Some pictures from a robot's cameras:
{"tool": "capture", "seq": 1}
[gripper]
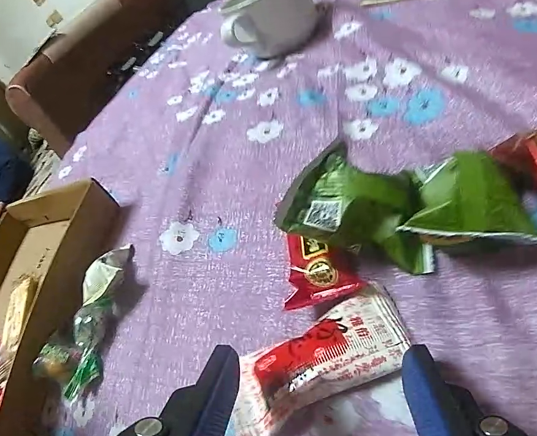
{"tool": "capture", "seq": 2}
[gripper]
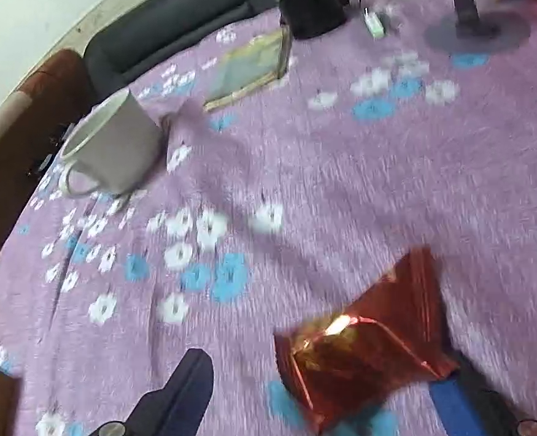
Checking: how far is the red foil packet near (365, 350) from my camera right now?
102 millimeters
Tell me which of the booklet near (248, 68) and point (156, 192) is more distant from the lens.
the booklet near (248, 68)
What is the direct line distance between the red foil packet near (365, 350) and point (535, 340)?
58 millimeters
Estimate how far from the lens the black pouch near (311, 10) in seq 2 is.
317 millimeters
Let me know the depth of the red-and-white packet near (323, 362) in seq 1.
120 millimeters
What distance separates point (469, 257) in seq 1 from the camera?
131 millimeters
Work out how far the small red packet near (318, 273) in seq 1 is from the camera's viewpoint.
142 millimeters
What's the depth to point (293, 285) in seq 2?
160 millimeters
